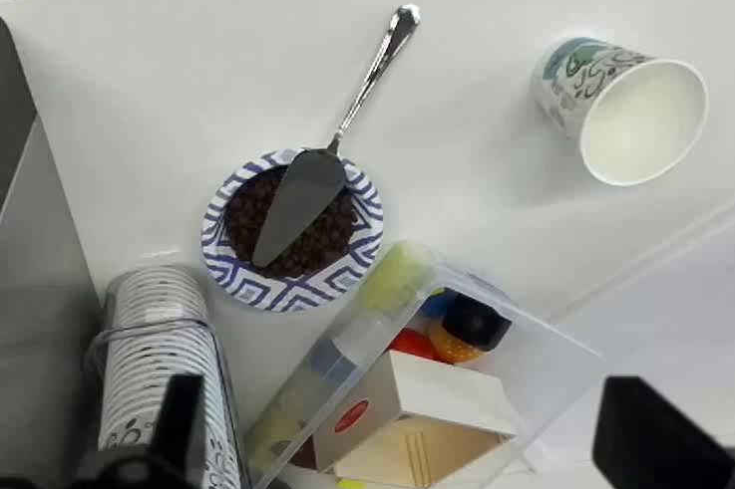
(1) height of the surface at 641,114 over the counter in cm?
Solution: Its height is 6.5 centimeters.
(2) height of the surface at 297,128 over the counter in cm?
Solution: It's 0.0 centimeters up.
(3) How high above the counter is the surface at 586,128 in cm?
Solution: Its height is 9.1 centimeters.
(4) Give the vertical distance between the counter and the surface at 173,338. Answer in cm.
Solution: Its height is 10.6 centimeters.
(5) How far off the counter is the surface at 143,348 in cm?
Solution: It's 11.5 centimeters up.
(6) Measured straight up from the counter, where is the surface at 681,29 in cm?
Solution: Its height is 0.0 centimeters.
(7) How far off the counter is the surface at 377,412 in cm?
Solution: Its height is 8.1 centimeters.
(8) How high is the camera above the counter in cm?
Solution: The camera is at 55.3 centimeters.
